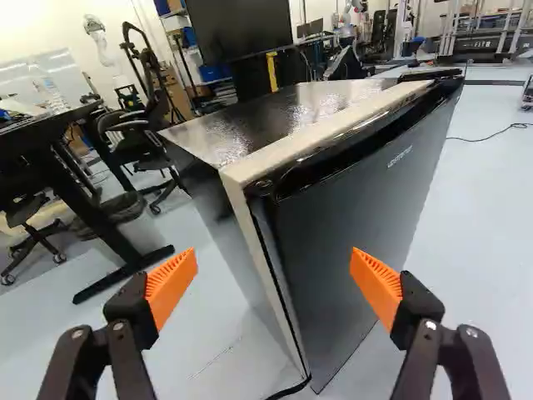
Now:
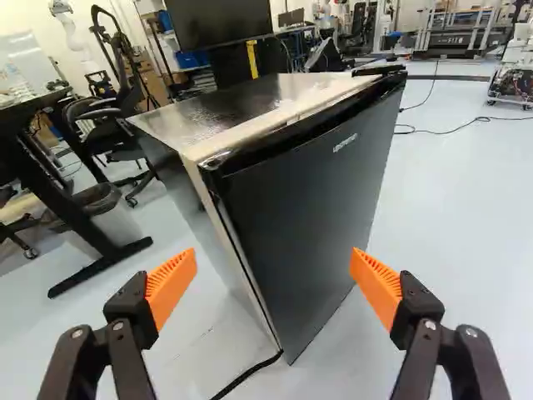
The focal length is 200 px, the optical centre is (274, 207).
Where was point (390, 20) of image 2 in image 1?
[410, 26]
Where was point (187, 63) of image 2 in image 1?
[210, 76]
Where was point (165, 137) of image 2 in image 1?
[200, 153]
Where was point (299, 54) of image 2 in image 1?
[318, 63]
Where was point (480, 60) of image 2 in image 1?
[509, 64]
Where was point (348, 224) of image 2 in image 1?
[389, 244]
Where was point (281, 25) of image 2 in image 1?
[299, 36]
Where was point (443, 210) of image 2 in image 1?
[483, 225]
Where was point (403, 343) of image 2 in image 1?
on the gripper
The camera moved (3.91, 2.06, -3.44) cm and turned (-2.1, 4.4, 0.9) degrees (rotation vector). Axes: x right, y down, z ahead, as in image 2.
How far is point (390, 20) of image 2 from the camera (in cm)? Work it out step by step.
In image 1: (410, 26)
Lens distortion: too large to triangulate
Depth by eye ≈ 654.4 cm
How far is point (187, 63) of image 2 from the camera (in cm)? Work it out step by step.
In image 1: (210, 76)
Lens distortion: small
Corrected for the turn = (210, 76) rotated by (2.1, -4.4, -0.9) degrees = (188, 62)
Shift in x = 188 − 187 = 1 px, too small to triangulate
Depth by eye ≈ 392.6 cm
